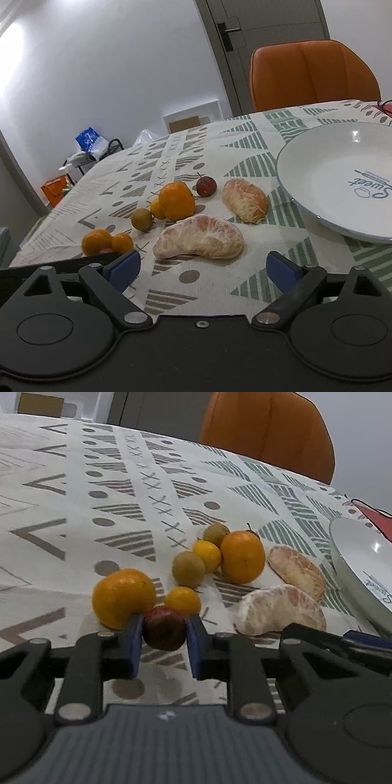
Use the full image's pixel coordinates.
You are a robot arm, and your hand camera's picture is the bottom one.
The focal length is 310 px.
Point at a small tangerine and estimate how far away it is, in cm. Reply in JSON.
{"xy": [183, 600], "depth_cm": 19.7}
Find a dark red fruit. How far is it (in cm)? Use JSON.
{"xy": [163, 628], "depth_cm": 13.5}
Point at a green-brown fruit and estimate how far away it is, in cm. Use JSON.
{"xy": [188, 570], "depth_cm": 22.7}
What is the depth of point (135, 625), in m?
0.124
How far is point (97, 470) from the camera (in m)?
0.332
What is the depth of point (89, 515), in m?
0.259
